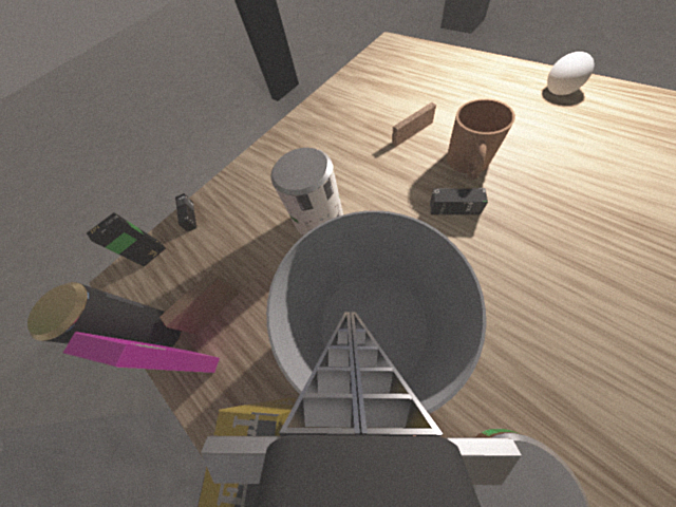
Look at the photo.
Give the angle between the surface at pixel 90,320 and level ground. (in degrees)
90 degrees

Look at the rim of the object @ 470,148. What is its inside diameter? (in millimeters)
66 mm

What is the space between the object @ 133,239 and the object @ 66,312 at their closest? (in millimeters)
101 mm

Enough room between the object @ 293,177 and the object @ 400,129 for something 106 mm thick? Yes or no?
yes

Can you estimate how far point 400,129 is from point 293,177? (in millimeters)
228 mm

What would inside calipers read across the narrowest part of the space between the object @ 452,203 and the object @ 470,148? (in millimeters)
15 mm

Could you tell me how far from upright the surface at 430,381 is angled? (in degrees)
12 degrees

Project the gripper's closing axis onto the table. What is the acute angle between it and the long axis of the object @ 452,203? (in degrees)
6 degrees

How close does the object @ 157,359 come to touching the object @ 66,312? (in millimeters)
11 mm

